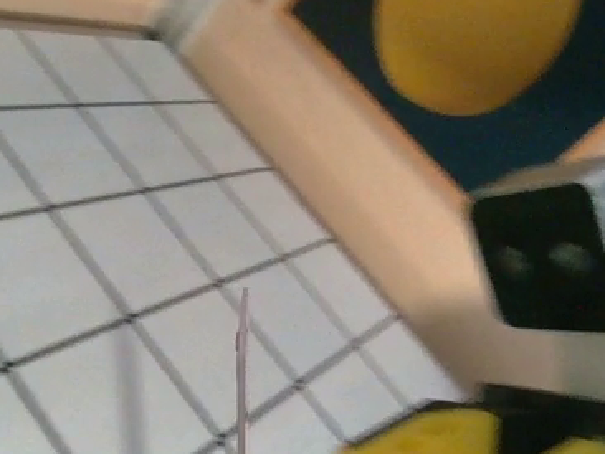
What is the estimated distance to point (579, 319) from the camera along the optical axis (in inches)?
7.00

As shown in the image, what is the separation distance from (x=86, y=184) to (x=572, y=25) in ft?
1.415

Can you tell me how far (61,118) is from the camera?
0.527 metres

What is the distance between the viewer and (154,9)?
75.6 centimetres

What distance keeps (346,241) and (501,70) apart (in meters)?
0.227

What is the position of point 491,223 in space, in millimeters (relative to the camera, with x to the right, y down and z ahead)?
(53, 0, 194)

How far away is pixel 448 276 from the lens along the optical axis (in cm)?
68.5

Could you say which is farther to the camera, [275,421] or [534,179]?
[275,421]

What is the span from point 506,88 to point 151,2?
0.392 metres

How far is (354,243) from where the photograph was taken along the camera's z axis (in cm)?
72.7

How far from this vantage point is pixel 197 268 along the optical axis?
1.659 feet

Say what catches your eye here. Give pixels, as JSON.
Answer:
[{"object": "card", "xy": [243, 392]}]

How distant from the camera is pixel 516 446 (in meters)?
0.177

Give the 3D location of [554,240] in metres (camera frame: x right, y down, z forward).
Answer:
(0.063, 0.004, 0.174)

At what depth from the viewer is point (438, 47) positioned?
661 mm

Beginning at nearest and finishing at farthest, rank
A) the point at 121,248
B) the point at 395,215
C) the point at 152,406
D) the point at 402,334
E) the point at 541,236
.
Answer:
the point at 541,236 → the point at 152,406 → the point at 121,248 → the point at 402,334 → the point at 395,215

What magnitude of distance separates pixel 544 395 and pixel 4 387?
0.888ft

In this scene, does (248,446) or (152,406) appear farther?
(248,446)
